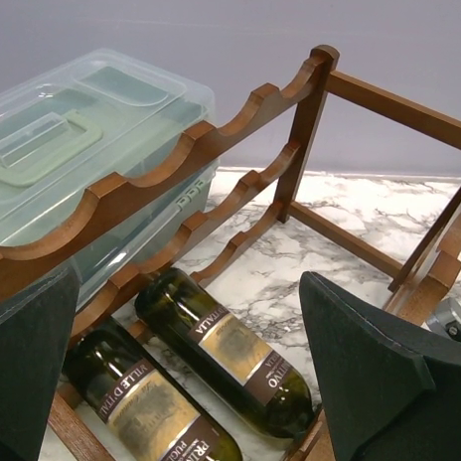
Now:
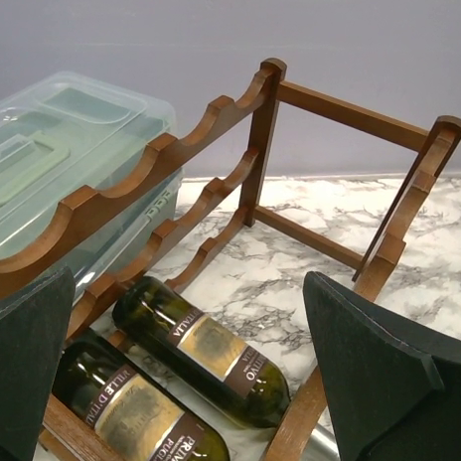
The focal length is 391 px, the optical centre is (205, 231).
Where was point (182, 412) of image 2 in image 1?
[198, 414]
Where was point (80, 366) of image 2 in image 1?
[98, 354]
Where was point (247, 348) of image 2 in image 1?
[272, 353]
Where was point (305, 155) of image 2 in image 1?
[348, 151]
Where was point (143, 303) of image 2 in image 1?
[167, 295]
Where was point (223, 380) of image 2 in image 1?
[243, 384]
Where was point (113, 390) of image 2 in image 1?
[129, 385]
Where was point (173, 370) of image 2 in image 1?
[192, 366]
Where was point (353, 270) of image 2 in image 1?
[390, 278]
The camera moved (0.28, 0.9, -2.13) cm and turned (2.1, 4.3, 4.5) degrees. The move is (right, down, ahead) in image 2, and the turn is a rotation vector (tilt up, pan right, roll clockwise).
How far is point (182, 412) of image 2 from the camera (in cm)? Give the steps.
Same point in image 1: (198, 414)
Lens distortion: small
Corrected for the turn = (198, 414) rotated by (-2.1, -4.3, -4.5) degrees = (183, 433)
Shift in y = 433 - 412 = 21 px
Pixels from centre = 433 - 231 = 202 px
Depth = (focal length * move down - pixels from centre * move ahead) / shift = (391 * 0.9 - 202 * (-2.13)) / 21 = (351.9 - (-430.26)) / 21 = 782.16 / 21 = 37.2 cm
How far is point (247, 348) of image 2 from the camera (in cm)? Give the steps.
Same point in image 1: (272, 353)
Lens distortion: small
Corrected for the turn = (272, 353) rotated by (-2.1, -4.3, -4.5) degrees = (253, 363)
Shift in y = 363 - 348 = 15 px
Pixels from centre = 363 - 231 = 132 px
Depth = (focal length * move down - pixels from centre * move ahead) / shift = (391 * 0.9 - 132 * (-2.13)) / 15 = (351.9 - (-281.16)) / 15 = 633.06 / 15 = 42.2 cm
